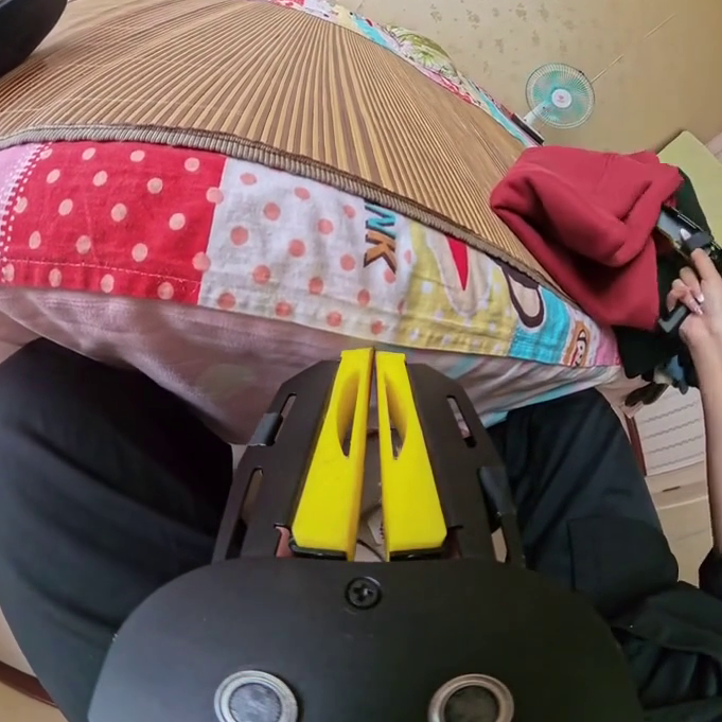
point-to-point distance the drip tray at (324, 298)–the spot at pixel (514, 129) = No drip tray in this image.
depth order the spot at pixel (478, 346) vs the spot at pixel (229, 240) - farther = The spot at pixel (478, 346).
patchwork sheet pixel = (182, 234)
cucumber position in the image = Not in the image.
